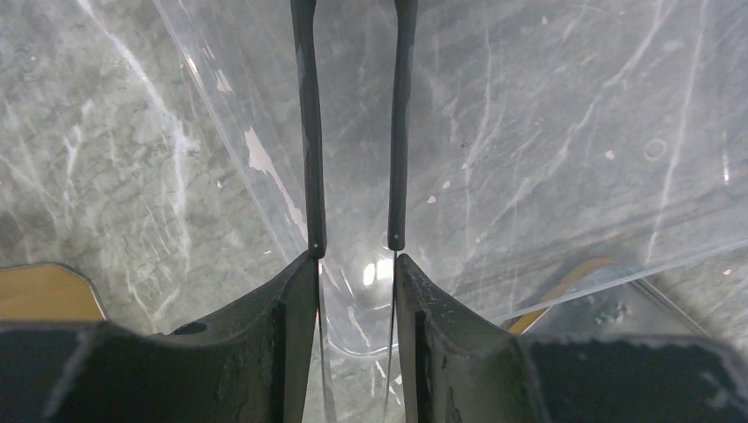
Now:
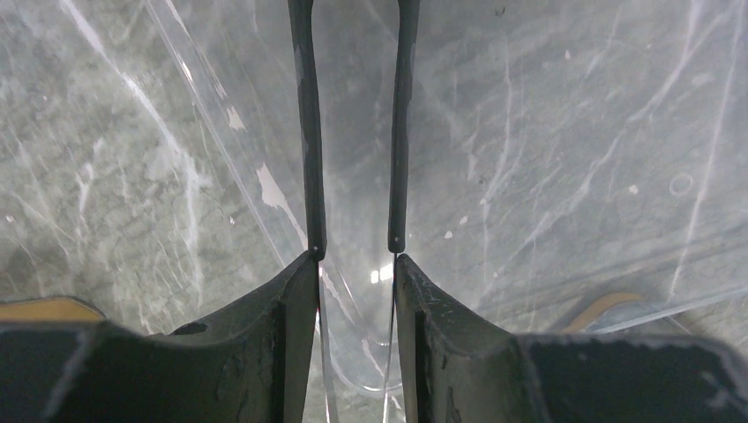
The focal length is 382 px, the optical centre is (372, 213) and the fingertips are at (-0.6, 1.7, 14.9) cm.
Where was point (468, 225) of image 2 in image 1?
[450, 190]
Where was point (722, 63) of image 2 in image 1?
[692, 30]
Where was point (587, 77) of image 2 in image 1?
[563, 43]
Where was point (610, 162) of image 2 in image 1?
[587, 127]
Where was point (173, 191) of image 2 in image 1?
[161, 154]
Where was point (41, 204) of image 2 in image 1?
[28, 167]
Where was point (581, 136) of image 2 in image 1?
[559, 101]
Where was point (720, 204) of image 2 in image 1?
[692, 170]
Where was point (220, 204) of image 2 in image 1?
[207, 167]
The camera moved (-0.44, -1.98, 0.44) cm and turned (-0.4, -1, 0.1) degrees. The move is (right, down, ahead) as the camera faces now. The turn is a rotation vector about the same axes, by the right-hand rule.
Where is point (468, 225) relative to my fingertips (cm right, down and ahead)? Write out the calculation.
Same point in image 1: (450, 190)
Lens distortion: small
Corrected for the turn = (450, 190) rotated by (0.4, 1, -0.1) degrees = (457, 187)
Disparity in y = 187 - 225 = -38 px
Pixels from centre = 187 - 213 = -26 px
Depth = (focal length * move down - pixels from centre * move ahead) / disparity = (382 * (-1.98) - (-26) * 0.44) / (-38) = (-756.36 - (-11.44)) / (-38) = -744.92 / (-38) = 19.6 cm
Right of the camera = (x - centre x) * depth / focal length = (468 - 372) * 19.6 / 382 = 4.9 cm
Down from the camera = (y - centre y) * depth / focal length = (225 - 213) * 19.6 / 382 = 0.6 cm
From the fingertips = (right, down, depth) - fingertips = (4.9, 0.6, 19.6) - (-0.6, 1.7, 14.9) = (5.5, -1.1, 4.7) cm
Would closing now pinch that exact spot? no
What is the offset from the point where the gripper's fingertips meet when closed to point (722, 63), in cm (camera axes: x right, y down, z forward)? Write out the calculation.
Same point in image 1: (692, 30)
Lens distortion: small
Corrected for the turn = (692, 30) rotated by (0.4, 1, -0.1) degrees = (704, 23)
Disparity in y = 23 - 63 = -40 px
Pixels from centre = 23 - 213 = -190 px
Depth = (focal length * move down - pixels from centre * move ahead) / disparity = (382 * (-1.98) - (-190) * 0.44) / (-40) = (-756.36 - (-83.6)) / (-40) = -672.76 / (-40) = 16.8 cm
Right of the camera ≈ 15.6 cm
Down from the camera ≈ -6.7 cm
From the fingertips = (right, down, depth) - fingertips = (15.6, -6.7, 16.8) - (-0.6, 1.7, 14.9) = (16.2, -8.4, 1.9) cm
Would closing now pinch that exact spot? no
